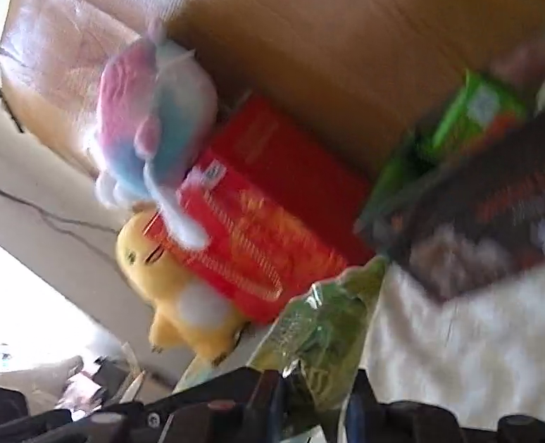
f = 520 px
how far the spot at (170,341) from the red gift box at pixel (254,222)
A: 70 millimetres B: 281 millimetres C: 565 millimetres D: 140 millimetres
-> B: 281 millimetres
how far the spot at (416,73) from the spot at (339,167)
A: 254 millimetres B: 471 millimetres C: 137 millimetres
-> C: 137 millimetres
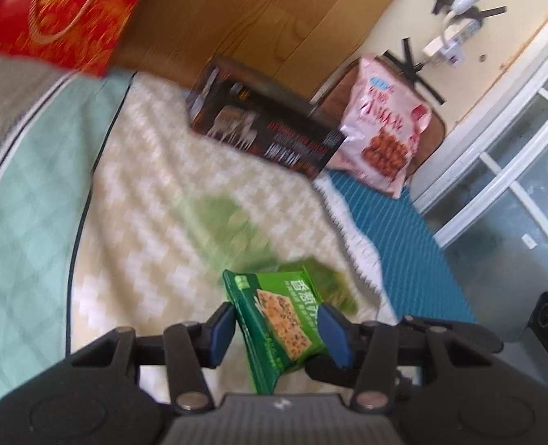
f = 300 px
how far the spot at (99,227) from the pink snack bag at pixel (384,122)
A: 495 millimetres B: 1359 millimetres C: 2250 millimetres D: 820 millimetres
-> A: 495 millimetres
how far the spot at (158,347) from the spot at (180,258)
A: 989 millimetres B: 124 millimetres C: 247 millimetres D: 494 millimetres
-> B: 124 millimetres
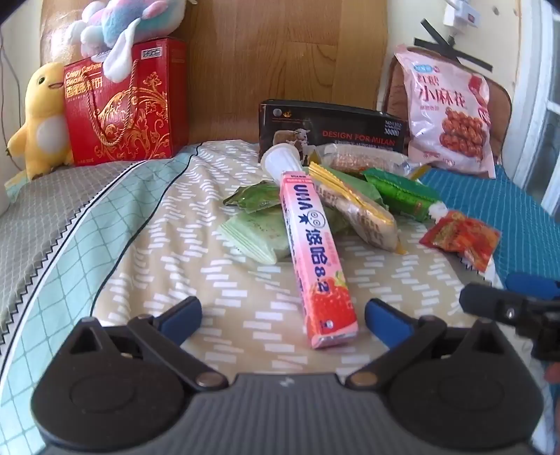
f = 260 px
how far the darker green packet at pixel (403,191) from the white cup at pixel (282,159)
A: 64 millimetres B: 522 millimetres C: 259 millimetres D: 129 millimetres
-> D: 129 millimetres
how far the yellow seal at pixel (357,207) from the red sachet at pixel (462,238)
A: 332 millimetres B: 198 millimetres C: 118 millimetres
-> C: 118 millimetres
